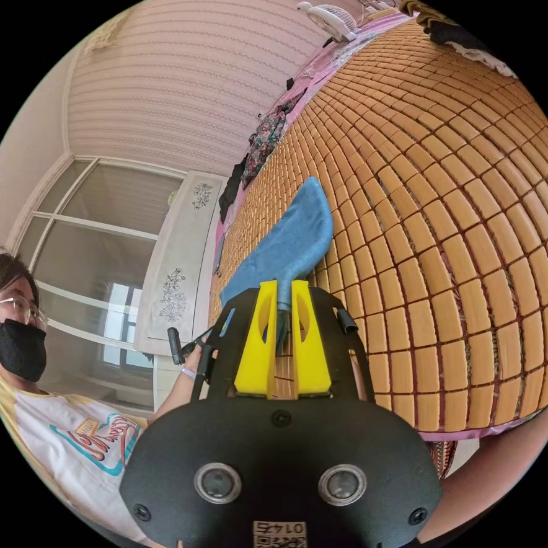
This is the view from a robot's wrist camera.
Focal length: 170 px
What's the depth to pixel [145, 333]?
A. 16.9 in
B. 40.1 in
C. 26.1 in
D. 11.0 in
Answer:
B
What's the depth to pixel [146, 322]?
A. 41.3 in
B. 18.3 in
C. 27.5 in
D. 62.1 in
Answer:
A
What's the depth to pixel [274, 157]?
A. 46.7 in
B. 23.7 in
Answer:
B
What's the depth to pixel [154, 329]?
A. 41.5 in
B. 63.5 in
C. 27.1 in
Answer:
A
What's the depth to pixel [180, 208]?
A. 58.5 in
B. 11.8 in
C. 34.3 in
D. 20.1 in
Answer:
A
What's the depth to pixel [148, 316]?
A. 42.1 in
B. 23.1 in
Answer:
A
